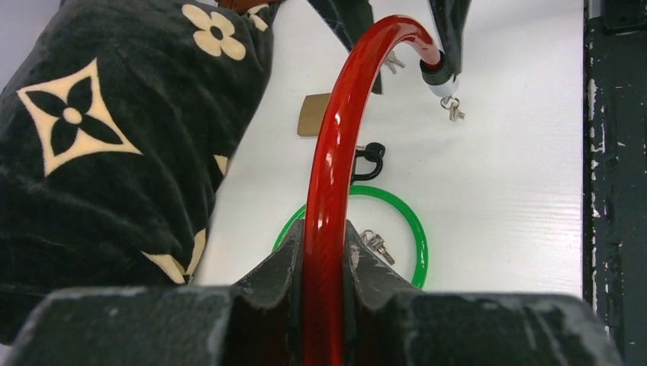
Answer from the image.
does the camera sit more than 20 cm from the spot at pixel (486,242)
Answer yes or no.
Yes

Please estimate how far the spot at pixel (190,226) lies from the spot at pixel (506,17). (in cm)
About 52.0 cm

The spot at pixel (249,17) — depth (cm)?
About 61.2 cm

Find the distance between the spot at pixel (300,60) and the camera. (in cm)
About 57.0 cm

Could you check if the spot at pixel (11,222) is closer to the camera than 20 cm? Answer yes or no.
No

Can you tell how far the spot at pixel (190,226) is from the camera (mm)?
About 496 mm

